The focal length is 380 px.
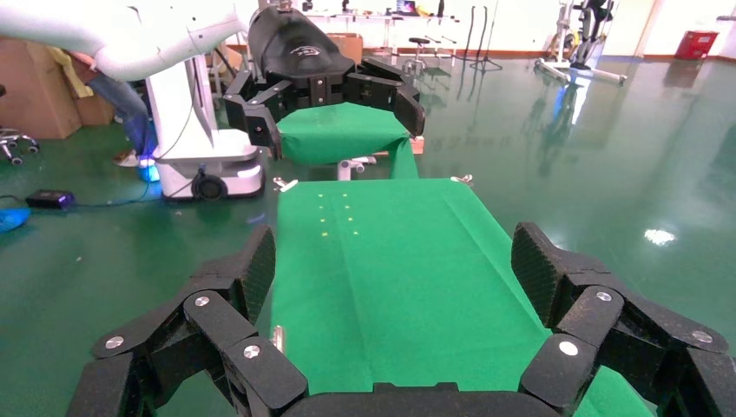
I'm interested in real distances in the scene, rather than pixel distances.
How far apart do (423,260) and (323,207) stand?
0.328m

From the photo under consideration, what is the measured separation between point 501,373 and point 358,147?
43.31 inches

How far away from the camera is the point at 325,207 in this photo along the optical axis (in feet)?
3.360

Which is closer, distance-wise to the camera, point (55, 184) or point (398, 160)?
point (398, 160)

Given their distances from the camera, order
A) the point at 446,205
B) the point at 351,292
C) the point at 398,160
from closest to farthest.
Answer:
1. the point at 351,292
2. the point at 446,205
3. the point at 398,160

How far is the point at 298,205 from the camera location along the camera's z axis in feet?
3.367

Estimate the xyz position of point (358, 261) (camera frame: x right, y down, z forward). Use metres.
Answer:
(-0.028, 0.106, 0.836)

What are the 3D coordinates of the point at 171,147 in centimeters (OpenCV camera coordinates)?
(-102.4, -33.7, 193.7)

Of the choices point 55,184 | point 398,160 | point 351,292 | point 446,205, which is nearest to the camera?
point 351,292

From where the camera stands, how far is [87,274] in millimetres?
1612

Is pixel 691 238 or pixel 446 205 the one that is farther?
pixel 691 238

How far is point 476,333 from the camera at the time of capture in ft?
2.210

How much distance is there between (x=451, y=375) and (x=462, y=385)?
0.070 ft

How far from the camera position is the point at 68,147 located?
2.736 metres

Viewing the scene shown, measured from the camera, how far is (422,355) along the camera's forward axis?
63.4 cm

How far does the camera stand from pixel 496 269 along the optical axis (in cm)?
81.8

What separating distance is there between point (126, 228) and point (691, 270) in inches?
108.13

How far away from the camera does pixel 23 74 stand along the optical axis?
2.557 metres

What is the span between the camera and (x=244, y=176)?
2.092m

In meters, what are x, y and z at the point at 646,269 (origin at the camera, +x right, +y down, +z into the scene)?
(1.291, 0.267, 1.756)

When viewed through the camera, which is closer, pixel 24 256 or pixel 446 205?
pixel 446 205

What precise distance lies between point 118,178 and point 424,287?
91.08 inches

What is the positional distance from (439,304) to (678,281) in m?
1.583
